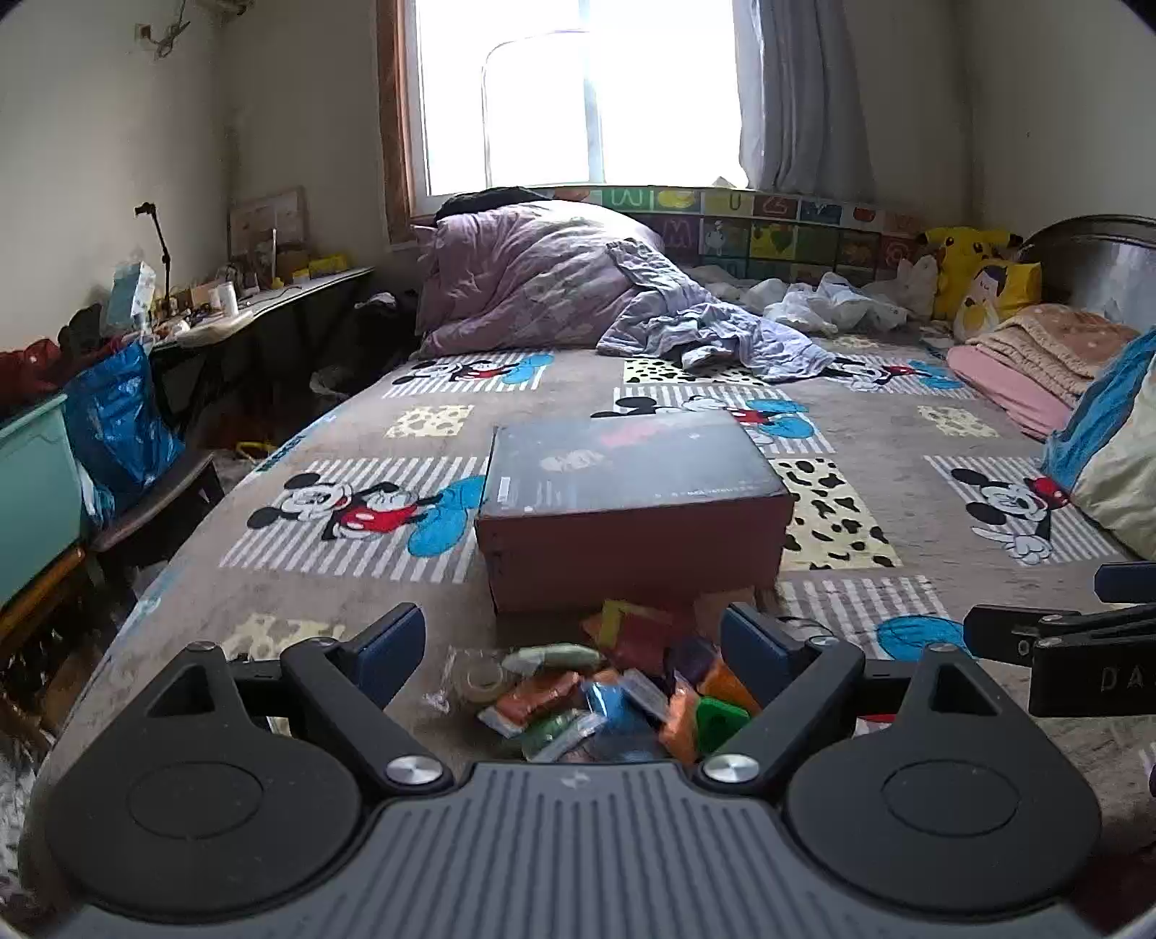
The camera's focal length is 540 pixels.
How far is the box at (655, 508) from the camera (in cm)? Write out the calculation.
Actual size ≈ 27.7 cm
Edge pixels: (476, 518), (792, 502)
Apparent size = √((792 - 476)² + (518 - 502)²) = 316 px
Depth = focal length · actual size / apparent size = 540 · 27.7 / 316 = 47.3 cm
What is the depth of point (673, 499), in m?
0.458
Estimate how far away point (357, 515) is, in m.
0.659
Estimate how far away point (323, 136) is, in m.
1.587
